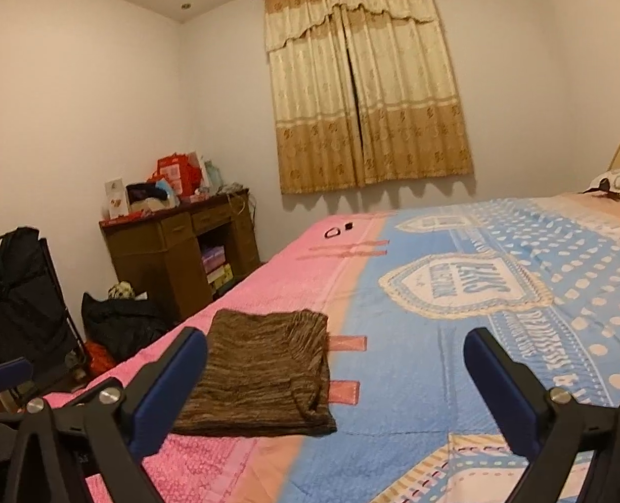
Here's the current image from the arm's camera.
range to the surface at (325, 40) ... 1.94 m
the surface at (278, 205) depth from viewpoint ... 2.49 m
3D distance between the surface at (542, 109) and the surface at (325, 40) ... 1.68 m
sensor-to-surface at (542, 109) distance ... 1.53 m
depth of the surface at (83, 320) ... 1.52 m
